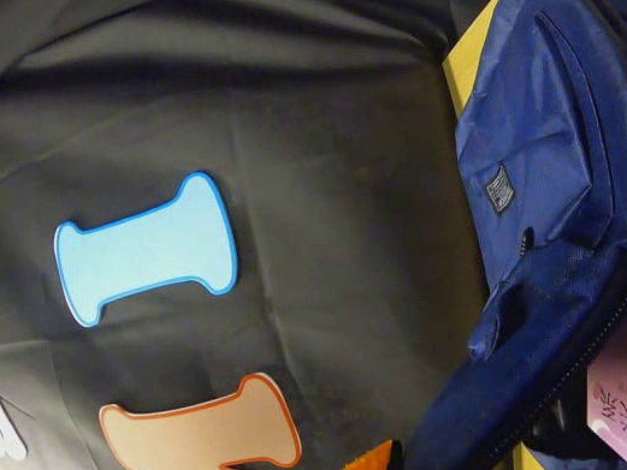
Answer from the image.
Estimate the real-world distance between the point at column 431, row 349 and the point at column 99, row 162. Answer in cm.
61.4
In this picture, how far from the camera is the point at column 238, row 147 in cm?
53.3
Quick one: depth of the point at column 196, row 382 in cm?
48.6
What is the true 3D distance from the point at column 238, row 147 to the point at column 333, row 143 in cm?
13.4
Work out how far the point at column 205, row 164 is from the camera's viewpoint. Answer in cm.
53.5
what depth is the point at column 431, row 349 at
Answer in cm.
47.6
how far away is the point at column 333, row 143 from the camera in this shot
Answer in cm.
52.1
How far off is the point at column 447, row 323 from whoever took this picture in cm?
47.8
